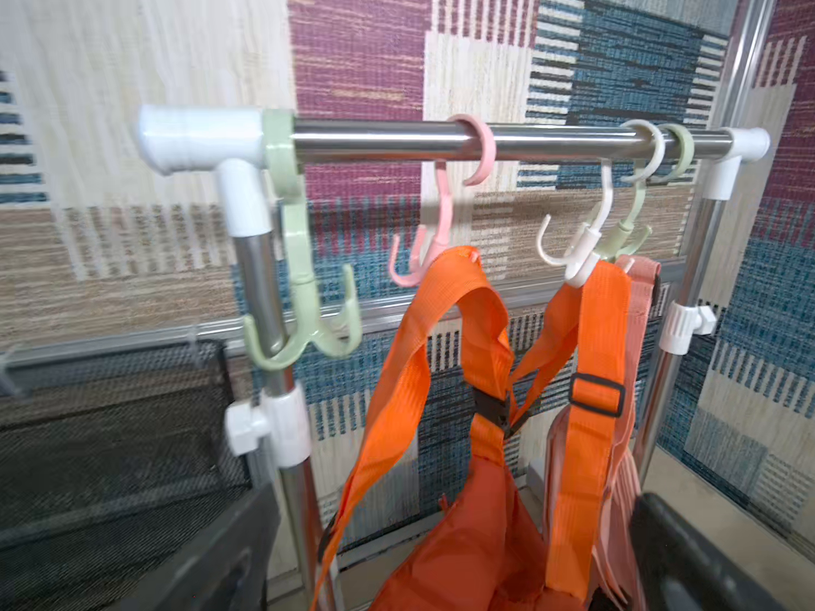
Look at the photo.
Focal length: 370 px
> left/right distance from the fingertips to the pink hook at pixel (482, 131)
1.6 cm right
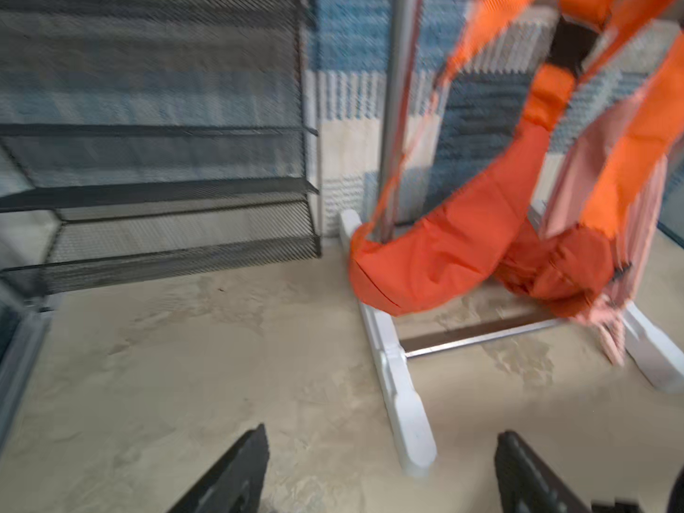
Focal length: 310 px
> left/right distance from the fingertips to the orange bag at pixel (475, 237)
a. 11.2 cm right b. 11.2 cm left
a
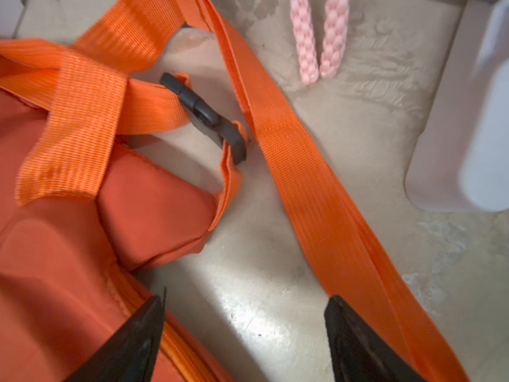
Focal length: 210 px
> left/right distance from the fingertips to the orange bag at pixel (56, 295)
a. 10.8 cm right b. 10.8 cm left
b
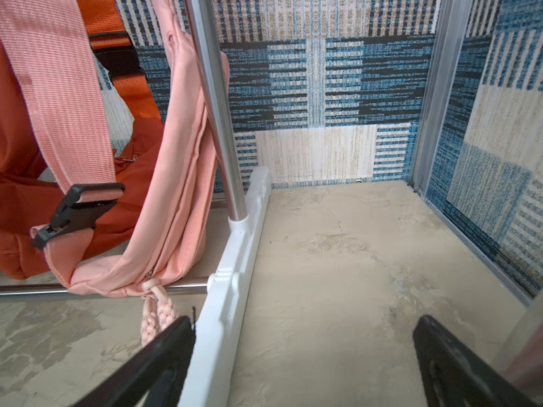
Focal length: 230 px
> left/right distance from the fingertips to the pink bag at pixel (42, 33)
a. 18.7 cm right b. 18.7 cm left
b
